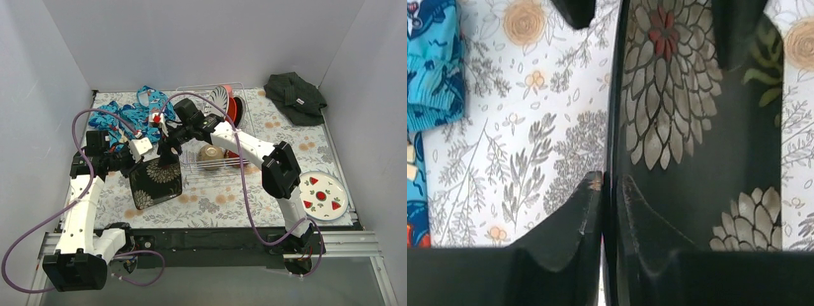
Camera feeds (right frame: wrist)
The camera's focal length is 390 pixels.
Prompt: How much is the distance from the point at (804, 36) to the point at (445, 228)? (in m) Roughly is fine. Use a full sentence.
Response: The distance of the point at (804, 36) from the point at (445, 228) is about 0.35 m.

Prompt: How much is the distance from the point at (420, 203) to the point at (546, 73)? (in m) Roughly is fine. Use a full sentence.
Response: The distance of the point at (420, 203) from the point at (546, 73) is about 0.17 m.

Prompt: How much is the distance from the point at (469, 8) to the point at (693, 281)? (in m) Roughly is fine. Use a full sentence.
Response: The distance of the point at (469, 8) from the point at (693, 281) is about 0.37 m.

